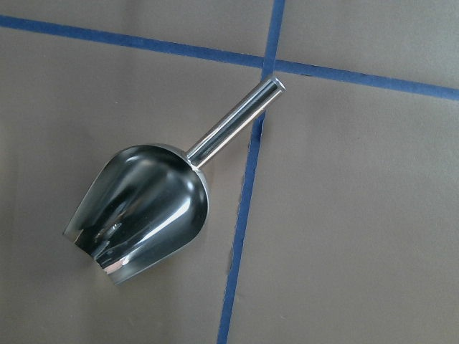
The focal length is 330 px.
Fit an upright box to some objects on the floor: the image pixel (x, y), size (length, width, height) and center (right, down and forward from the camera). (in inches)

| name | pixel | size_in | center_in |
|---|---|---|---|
| metal scoop | [148, 201] | [8.8, 3.6, 2.1] | [-1.8, 0.2, 11.3] |

